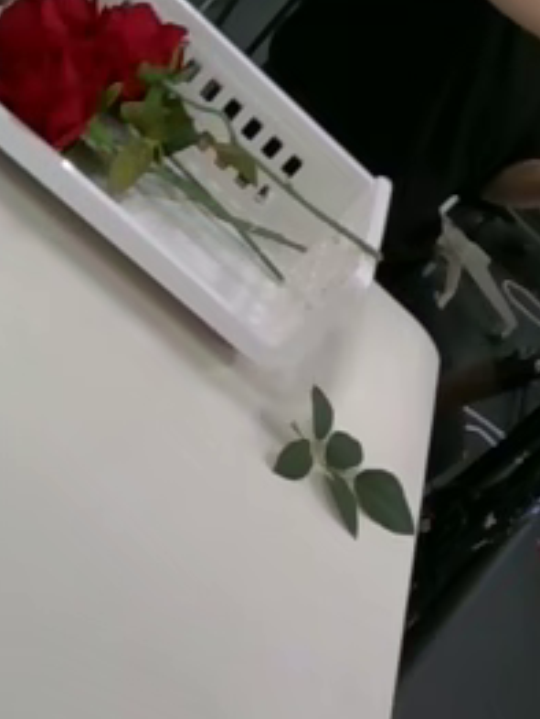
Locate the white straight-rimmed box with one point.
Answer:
(182, 251)

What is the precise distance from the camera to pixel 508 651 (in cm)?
244.9

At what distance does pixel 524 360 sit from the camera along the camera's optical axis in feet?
4.177

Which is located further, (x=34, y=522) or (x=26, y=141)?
(x=26, y=141)

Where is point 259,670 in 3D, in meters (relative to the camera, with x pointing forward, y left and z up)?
(0.618, 0.006, -0.181)

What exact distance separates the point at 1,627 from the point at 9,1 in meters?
0.553

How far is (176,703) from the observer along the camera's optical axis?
55.6 centimetres

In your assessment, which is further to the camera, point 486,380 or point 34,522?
point 486,380

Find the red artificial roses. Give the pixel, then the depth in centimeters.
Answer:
(72, 50), 83.9 centimeters

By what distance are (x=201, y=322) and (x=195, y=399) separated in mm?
95

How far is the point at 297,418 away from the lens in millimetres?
846

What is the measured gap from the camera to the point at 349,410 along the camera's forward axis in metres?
0.919

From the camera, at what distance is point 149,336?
0.782m

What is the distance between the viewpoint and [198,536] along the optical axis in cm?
66.3

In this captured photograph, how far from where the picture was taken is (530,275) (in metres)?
4.474

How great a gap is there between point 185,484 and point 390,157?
83.7 centimetres

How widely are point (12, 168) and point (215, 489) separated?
0.287 meters

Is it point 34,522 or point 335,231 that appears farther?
point 335,231

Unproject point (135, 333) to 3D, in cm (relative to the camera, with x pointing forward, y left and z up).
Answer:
(77.0, 9.4, 1.8)
